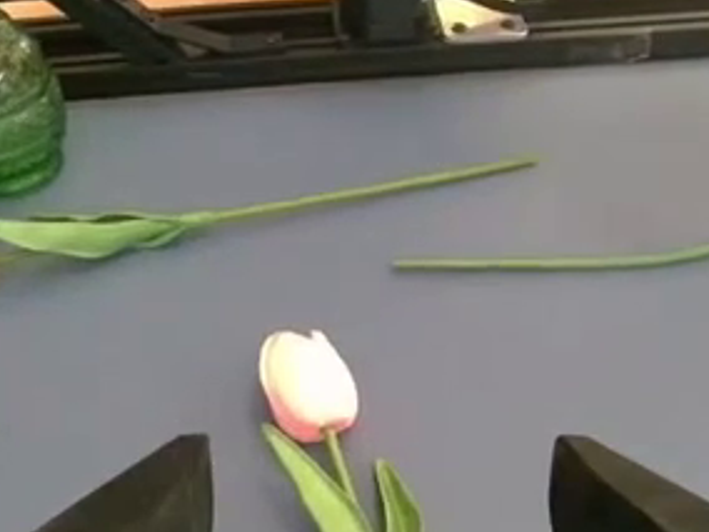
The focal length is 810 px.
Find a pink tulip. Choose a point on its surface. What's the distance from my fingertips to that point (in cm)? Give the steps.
Where the fingertips would meet: pixel (388, 473), depth ≈ 10.9 cm
Pink tulip: pixel (310, 383), depth ≈ 31.8 cm
Ahead = object depth - fingertip depth = 31.8 - 10.9 = 20.9 cm
Right of the fingertips ≈ -1.0 cm
Down from the fingertips ≈ 0.0 cm
Straight-line distance = √(ahead² + right² + down²) = √(20.9² + (-1.0)² + 0.0²) = 20.9 cm
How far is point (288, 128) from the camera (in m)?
0.468
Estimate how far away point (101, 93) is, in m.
0.498
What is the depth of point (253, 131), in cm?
46.8
